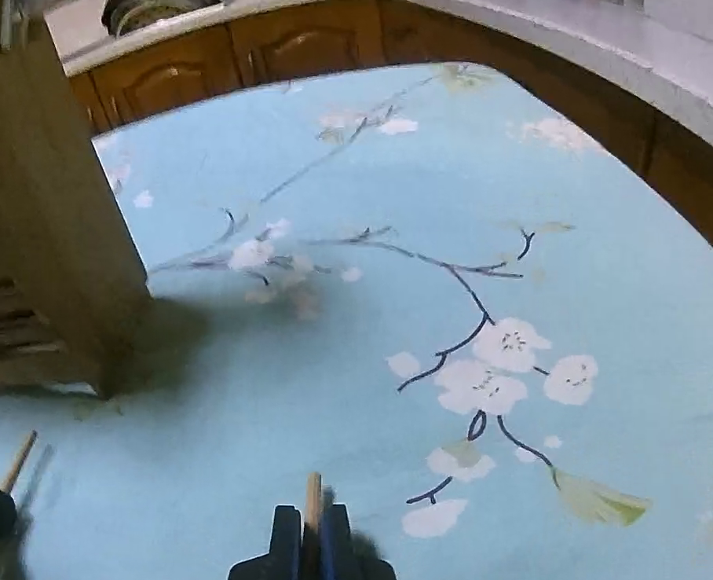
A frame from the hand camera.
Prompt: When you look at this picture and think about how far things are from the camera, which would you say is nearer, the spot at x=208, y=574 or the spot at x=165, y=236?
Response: the spot at x=208, y=574

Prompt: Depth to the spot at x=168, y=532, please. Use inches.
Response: ~5 inches

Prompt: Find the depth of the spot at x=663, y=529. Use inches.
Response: ~4 inches

